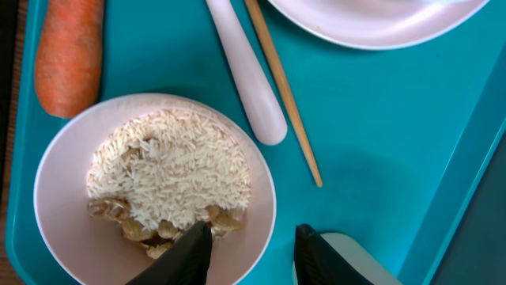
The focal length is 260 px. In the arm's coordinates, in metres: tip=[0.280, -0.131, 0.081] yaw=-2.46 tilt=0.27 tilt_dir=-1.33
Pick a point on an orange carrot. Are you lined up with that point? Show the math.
Orange carrot: at (69, 52)
Spot straight below the gripper: (239, 172)
Gap right in the picture ≈ -0.088 m
Gap up in the picture ≈ 0.070 m
Picture right, in the arm's axes = (cos(yaw), sin(yaw)) = (cos(-2.46), sin(-2.46)) = (-0.777, -0.630)
Picture up, in the arm's axes = (-sin(yaw), cos(yaw)) = (0.630, -0.777)
Move = gap right × picture right + gap up × picture up = -0.088 × (-0.777, -0.630) + 0.070 × (0.630, -0.777) = (0.112, 0.001) m
Target = tip + move = (0.280, -0.131) + (0.112, 0.001) = (0.392, -0.130) m
Length of the move = √(0.112² + 0.001²) = 0.112 m
Lined up (within 0.02 m)? 0.112 ≥ 0.02, so no
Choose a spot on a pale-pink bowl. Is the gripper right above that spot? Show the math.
Pale-pink bowl: at (100, 258)
Spot straight below the gripper: (239, 172)
Gap right in the picture ≈ -0.081 m
Gap up in the picture ≈ -0.045 m
Picture right, in the arm's axes = (cos(yaw), sin(yaw)) = (cos(-2.46), sin(-2.46)) = (-0.777, -0.630)
Picture up, in the arm's axes = (-sin(yaw), cos(yaw)) = (0.630, -0.777)
Move = gap right × picture right + gap up × picture up = -0.081 × (-0.777, -0.630) + (-0.045) × (0.630, -0.777) = (0.035, 0.086) m
Target = tip + move = (0.280, -0.131) + (0.035, 0.086) = (0.315, -0.045) m
Length of the move = √(0.035² + 0.086²) = 0.093 m
Lined up (within 0.02 m)? 0.093 ≥ 0.02, so no
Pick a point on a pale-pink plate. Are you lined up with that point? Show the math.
Pale-pink plate: at (376, 24)
Spot straight below the gripper: (239, 172)
Gap right in the picture ≈ 0.084 m
Gap up in the picture ≈ 0.090 m
Picture right, in the arm's axes = (cos(yaw), sin(yaw)) = (cos(-2.46), sin(-2.46)) = (-0.777, -0.630)
Picture up, in the arm's axes = (-sin(yaw), cos(yaw)) = (0.630, -0.777)
Move = gap right × picture right + gap up × picture up = 0.084 × (-0.777, -0.630) + 0.090 × (0.630, -0.777) = (-0.009, -0.123) m
Target = tip + move = (0.280, -0.131) + (-0.009, -0.123) = (0.271, -0.254) m
Length of the move = √((-0.009)² + (-0.123)²) = 0.123 m
Lined up (within 0.02 m)? 0.123 ≥ 0.02, so no
